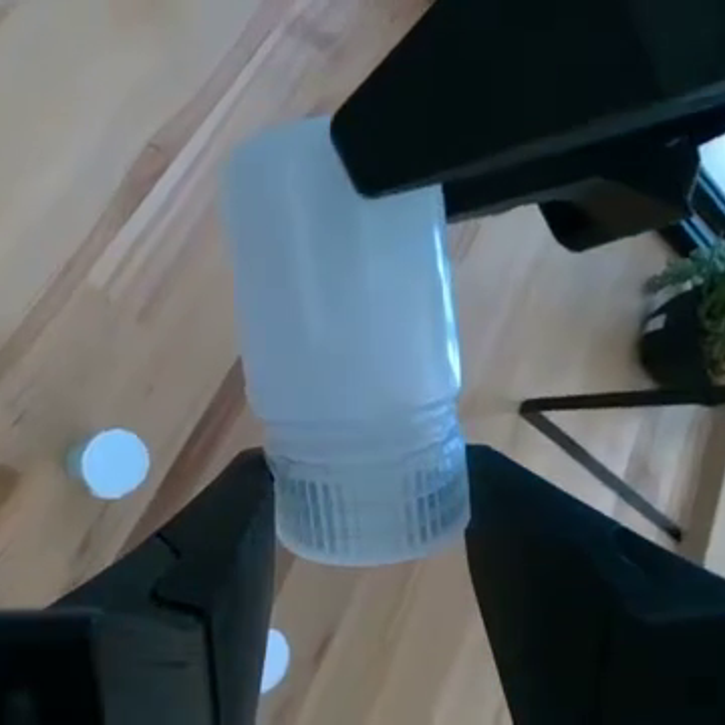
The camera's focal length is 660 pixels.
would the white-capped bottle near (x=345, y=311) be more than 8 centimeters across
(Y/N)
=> N.
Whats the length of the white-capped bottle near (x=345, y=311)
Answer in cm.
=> 6.3 centimeters.
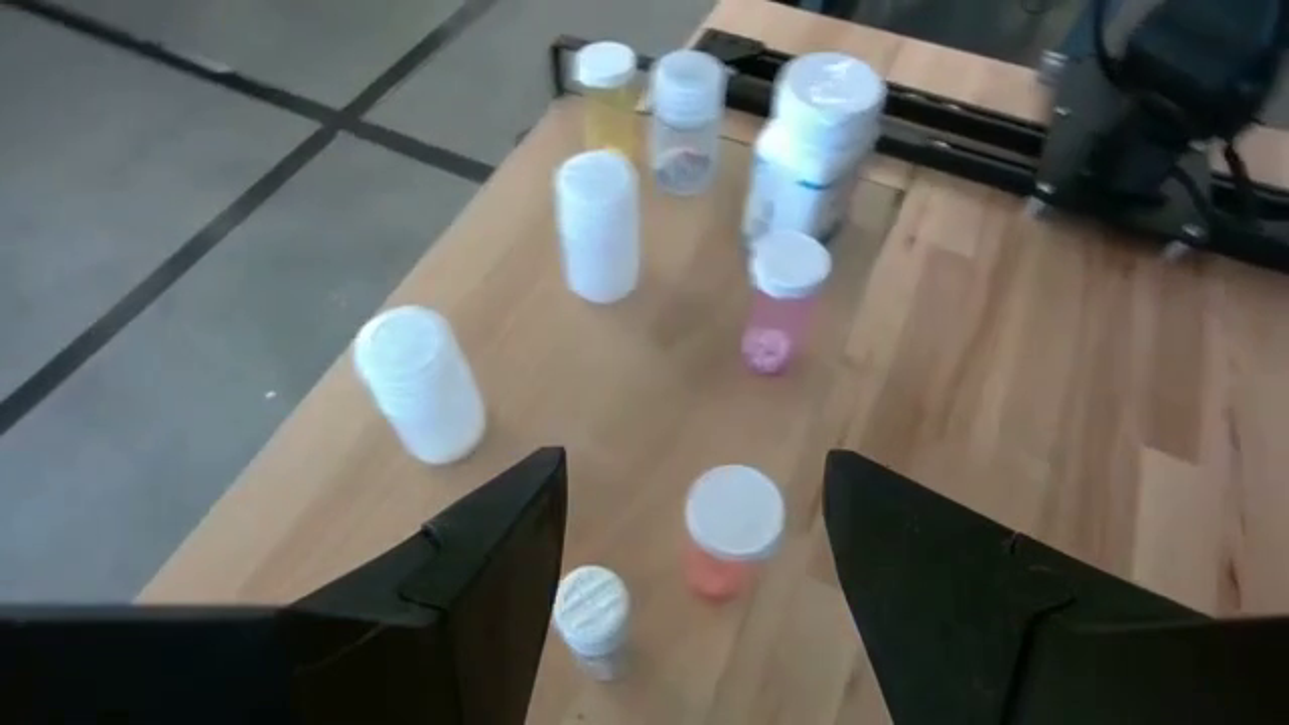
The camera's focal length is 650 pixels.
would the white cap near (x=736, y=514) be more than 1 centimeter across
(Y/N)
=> Y.
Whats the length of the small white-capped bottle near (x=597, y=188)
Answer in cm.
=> 6.5 centimeters.
